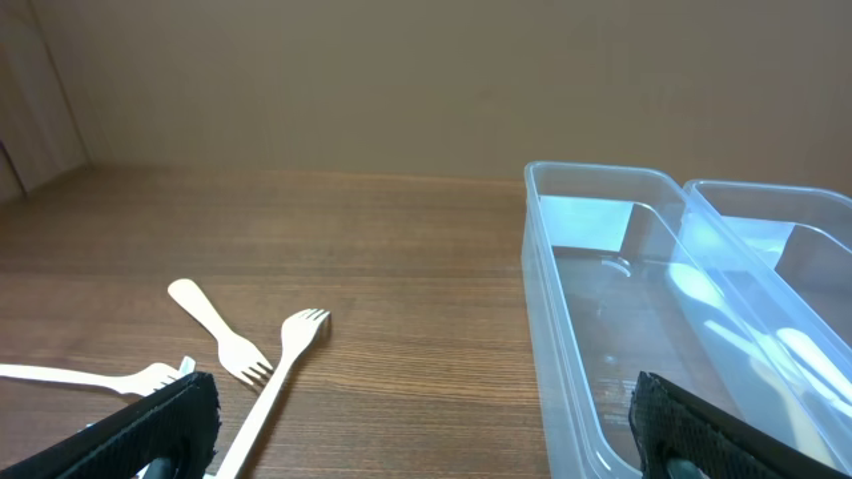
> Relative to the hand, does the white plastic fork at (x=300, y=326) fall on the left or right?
Left
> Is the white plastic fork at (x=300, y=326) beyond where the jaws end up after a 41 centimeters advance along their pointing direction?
No
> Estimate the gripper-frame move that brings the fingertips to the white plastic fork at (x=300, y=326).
Left by 9.7 centimeters, down by 13.2 centimeters and forward by 19.7 centimeters
